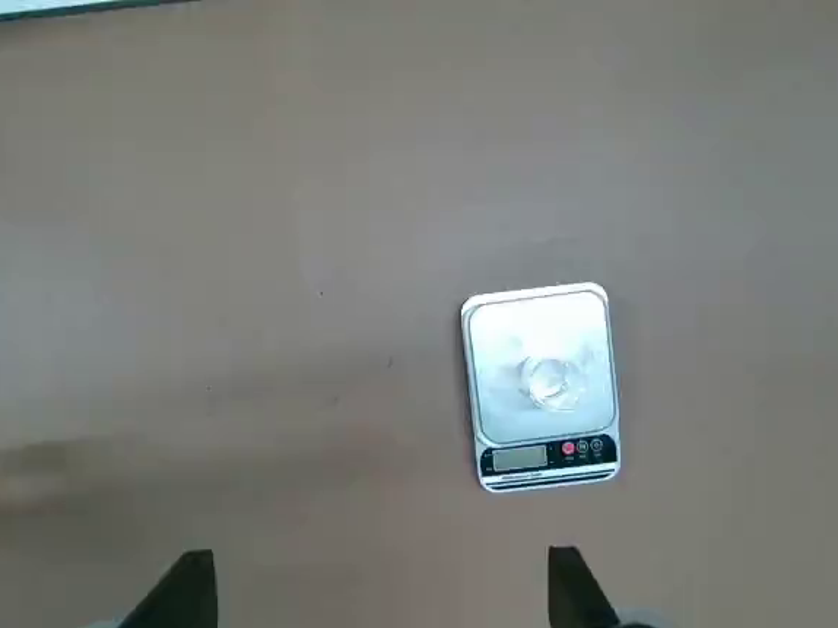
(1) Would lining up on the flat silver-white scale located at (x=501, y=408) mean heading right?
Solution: Yes.
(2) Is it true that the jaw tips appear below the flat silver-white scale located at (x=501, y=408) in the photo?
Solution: Yes.
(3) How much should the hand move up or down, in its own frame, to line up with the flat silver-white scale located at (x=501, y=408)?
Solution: Down 4.8 cm.
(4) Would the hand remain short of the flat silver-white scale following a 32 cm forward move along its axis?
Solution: Yes.
